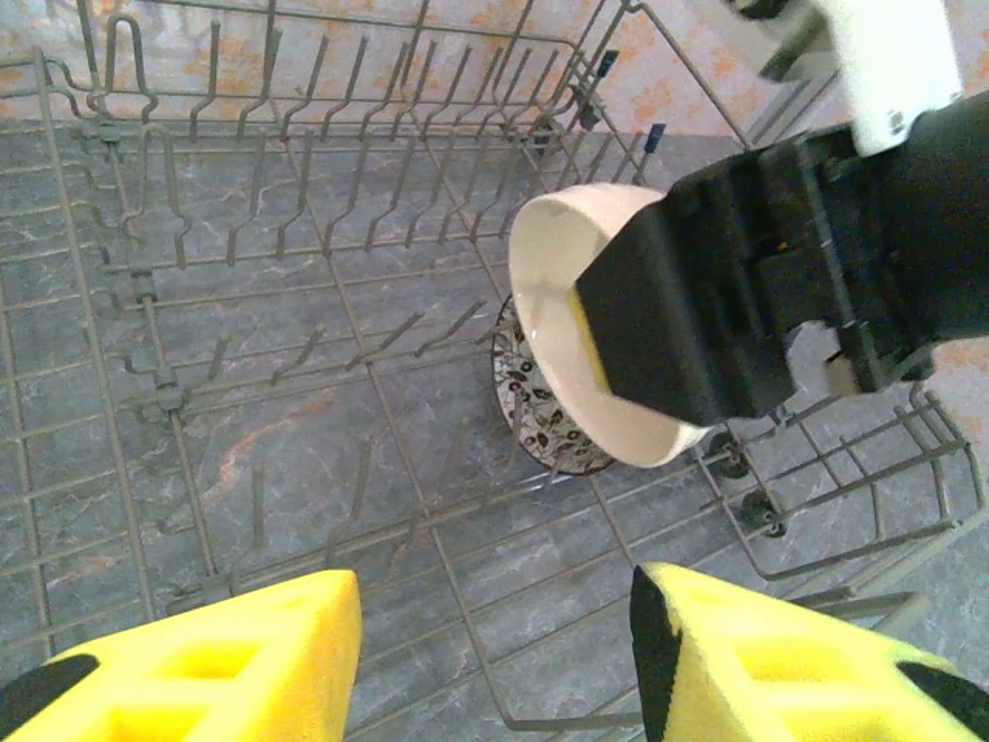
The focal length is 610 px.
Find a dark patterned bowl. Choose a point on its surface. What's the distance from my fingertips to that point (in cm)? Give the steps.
Where the fingertips would meet: pixel (494, 597), depth ≈ 9.4 cm
Dark patterned bowl: pixel (533, 407), depth ≈ 38.2 cm
Forward = object depth - fingertip depth = 38.2 - 9.4 = 28.8 cm
Right of the fingertips ≈ 2.8 cm
Down from the fingertips ≈ -1.3 cm
Straight-line distance = √(forward² + right² + down²) = √(28.8² + 2.8² + (-1.3)²) = 29.0 cm
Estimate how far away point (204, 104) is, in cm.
44.4
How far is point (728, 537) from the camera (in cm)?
43.6
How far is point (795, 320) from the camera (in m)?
0.141
